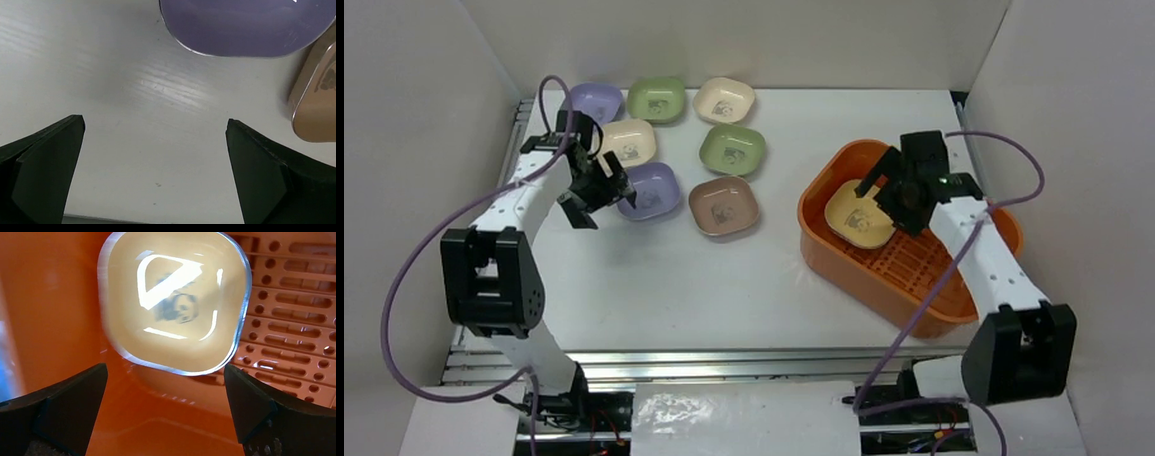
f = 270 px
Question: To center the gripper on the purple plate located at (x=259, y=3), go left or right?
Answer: Right.

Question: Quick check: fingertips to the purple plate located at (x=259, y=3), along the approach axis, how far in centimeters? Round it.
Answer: Around 12 centimeters.

